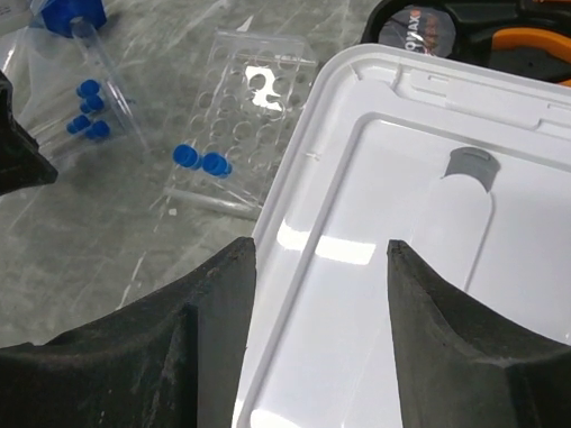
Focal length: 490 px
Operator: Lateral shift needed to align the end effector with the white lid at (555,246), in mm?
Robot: Right by 124 millimeters.
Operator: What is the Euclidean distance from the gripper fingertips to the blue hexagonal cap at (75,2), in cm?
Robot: Around 39.3 centimeters.
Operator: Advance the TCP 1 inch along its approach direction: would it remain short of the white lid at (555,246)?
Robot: Yep.
